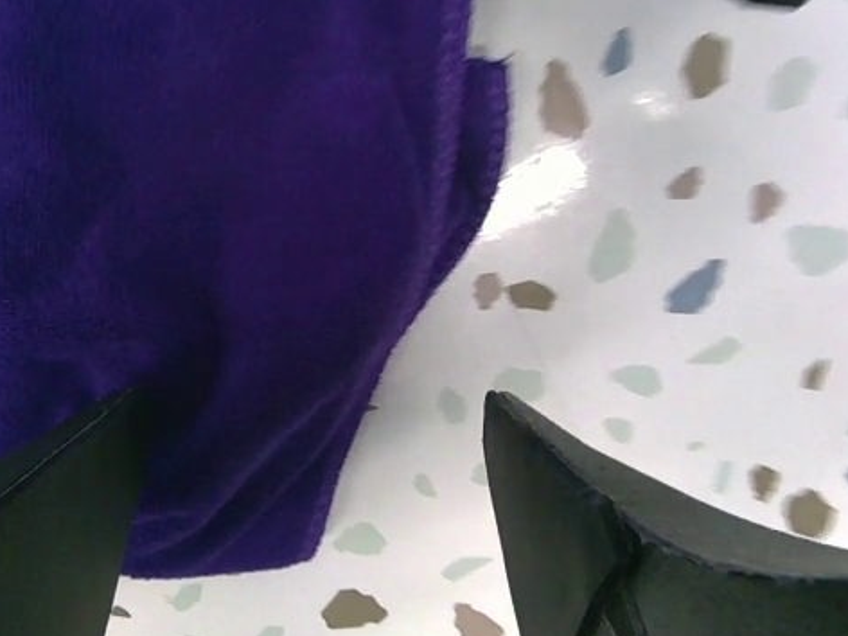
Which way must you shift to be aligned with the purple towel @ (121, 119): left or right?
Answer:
Left
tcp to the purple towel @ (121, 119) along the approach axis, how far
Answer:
43 millimetres
